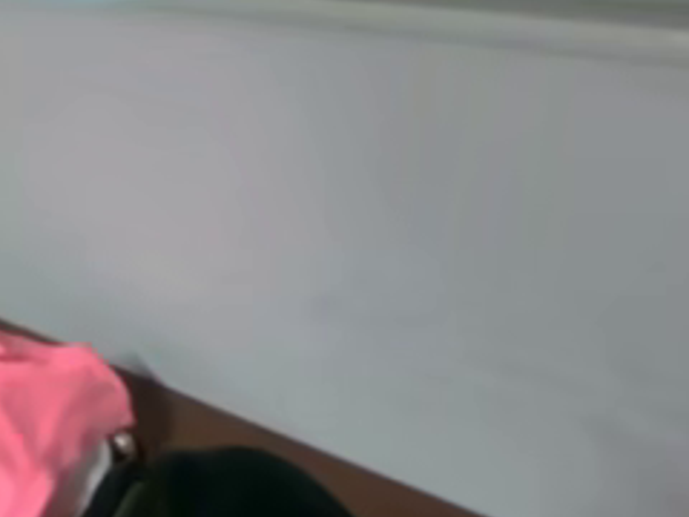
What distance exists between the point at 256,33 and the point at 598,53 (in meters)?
0.21

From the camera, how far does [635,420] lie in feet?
1.94

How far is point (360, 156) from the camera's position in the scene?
1.944 feet

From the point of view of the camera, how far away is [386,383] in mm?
682

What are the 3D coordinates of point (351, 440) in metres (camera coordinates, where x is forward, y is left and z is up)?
(0.733, -0.002, -0.139)

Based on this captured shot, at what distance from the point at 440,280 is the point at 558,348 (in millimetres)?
81

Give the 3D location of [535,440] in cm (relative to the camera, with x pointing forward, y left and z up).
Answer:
(64.0, -12.1, -11.8)

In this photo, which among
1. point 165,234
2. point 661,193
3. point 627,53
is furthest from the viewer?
point 165,234

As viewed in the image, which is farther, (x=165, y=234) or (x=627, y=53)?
(x=165, y=234)

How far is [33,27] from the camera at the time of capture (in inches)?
27.00

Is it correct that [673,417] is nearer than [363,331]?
Yes

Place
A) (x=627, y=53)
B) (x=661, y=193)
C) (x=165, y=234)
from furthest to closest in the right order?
(x=165, y=234), (x=661, y=193), (x=627, y=53)

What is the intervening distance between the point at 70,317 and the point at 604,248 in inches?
20.18

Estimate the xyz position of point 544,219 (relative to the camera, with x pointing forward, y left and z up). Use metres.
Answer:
(0.552, -0.110, 0.023)

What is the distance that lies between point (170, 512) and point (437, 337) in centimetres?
56.1

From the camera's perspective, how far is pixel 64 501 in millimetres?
628

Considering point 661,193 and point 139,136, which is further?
point 139,136

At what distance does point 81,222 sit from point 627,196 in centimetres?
44.9

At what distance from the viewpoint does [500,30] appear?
1.654 ft

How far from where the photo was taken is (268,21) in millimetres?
575

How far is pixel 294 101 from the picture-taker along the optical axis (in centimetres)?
59.7

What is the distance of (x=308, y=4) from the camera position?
557mm

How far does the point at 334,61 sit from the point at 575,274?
0.19 metres
